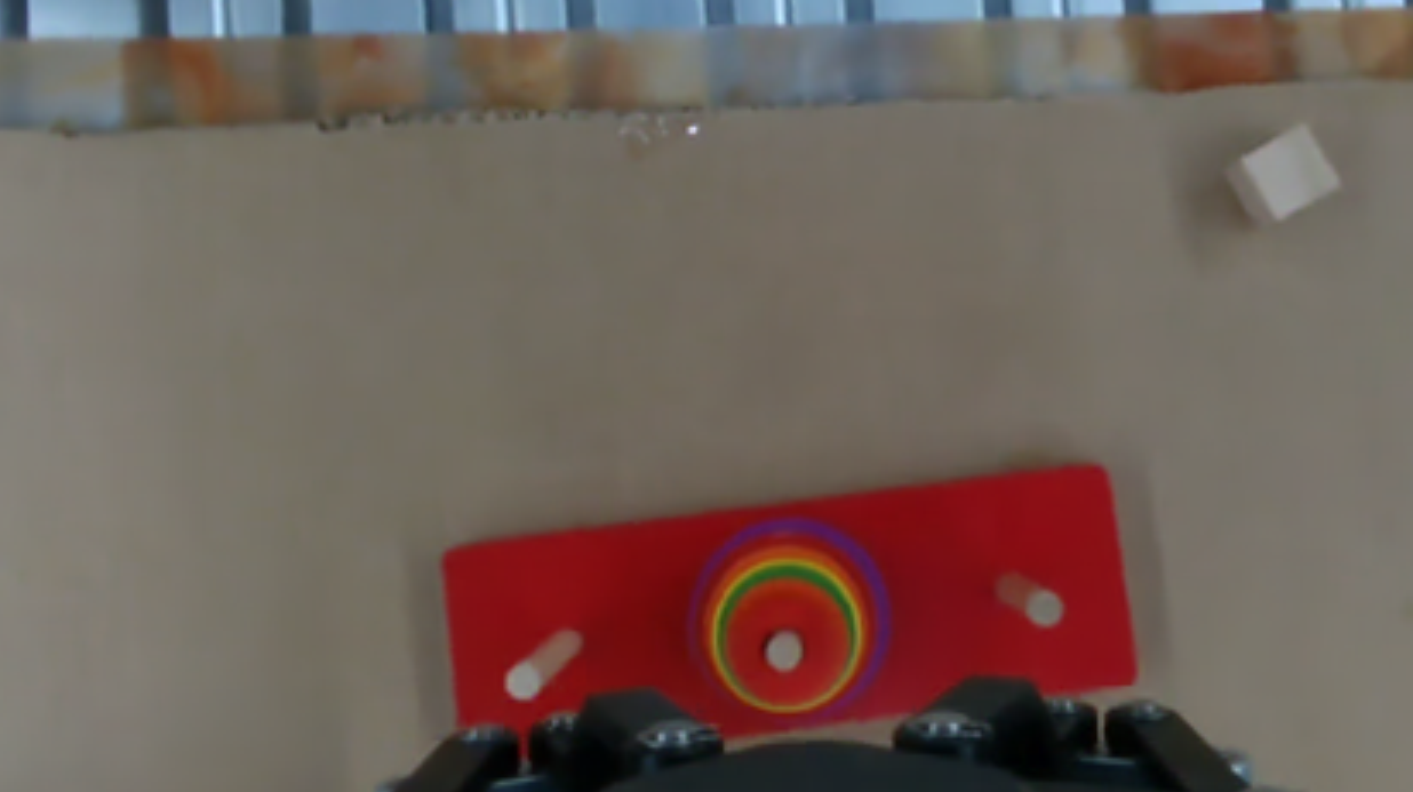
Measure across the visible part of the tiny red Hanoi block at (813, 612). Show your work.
Actual size: about 18.1 cm
Endpoints: (453, 659), (1123, 572)
Size in pixels = sqrt((1123 - 453)^2 + (659 - 572)^2) = 676 px
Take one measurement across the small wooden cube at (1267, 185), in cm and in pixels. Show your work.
Actual size: about 2.4 cm
Endpoints: (1239, 201), (1321, 156)
Size in pixels = sqrt((1321 - 1239)^2 + (201 - 156)^2) = 94 px
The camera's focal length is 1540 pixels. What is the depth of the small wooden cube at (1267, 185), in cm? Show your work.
Distance from the camera = focal length * actual size / size in pixels = 1540 * 2.4 / 94 = 39.3 cm
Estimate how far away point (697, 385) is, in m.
0.43
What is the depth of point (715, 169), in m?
0.44
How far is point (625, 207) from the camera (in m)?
0.44
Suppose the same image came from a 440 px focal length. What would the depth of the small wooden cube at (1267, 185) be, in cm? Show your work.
Distance from the camera = focal length * actual size / size in pixels = 440 * 2.4 / 94 = 11.2 cm
